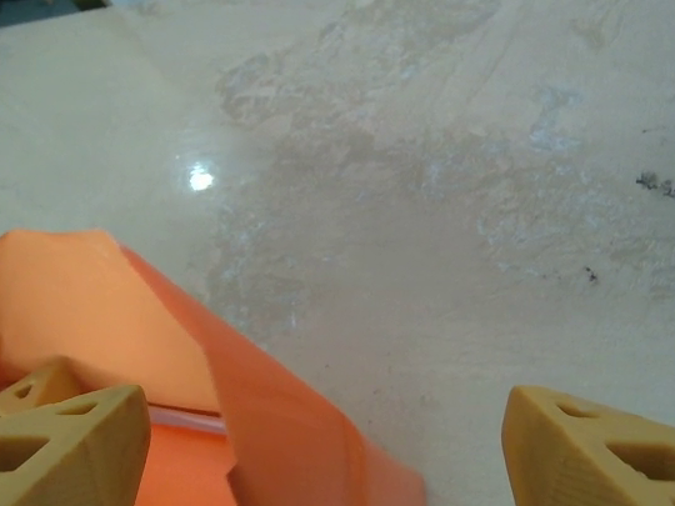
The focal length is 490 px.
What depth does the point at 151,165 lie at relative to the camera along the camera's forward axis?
42.5 centimetres

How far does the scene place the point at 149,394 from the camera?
6.07 inches

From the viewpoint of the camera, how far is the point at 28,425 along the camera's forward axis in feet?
0.246

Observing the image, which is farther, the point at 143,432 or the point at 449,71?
the point at 449,71

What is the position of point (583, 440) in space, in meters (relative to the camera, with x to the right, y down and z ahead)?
(0.035, 0.027, 0.072)

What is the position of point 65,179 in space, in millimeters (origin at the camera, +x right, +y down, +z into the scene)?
(-255, -69, 449)

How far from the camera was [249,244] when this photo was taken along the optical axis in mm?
362

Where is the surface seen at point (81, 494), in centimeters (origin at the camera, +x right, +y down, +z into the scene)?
(-3.8, 3.5, 7.2)

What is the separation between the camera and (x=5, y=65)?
1.862 feet

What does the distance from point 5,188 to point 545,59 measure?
1.634 ft

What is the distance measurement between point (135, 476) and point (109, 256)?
0.202ft

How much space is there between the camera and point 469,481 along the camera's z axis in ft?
0.859

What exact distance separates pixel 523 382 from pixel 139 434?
232 mm

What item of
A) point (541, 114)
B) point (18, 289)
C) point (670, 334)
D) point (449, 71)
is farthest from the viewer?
point (449, 71)

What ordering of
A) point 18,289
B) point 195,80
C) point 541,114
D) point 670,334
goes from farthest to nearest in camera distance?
point 195,80 → point 541,114 → point 670,334 → point 18,289

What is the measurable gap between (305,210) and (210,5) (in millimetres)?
291

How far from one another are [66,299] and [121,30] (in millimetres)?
492

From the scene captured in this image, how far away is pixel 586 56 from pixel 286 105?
9.08 inches

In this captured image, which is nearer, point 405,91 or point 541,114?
point 541,114

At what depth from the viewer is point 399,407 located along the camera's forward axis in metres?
0.286

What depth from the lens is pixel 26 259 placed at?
140mm

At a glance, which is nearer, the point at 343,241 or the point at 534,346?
the point at 534,346

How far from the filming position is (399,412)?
0.285 meters
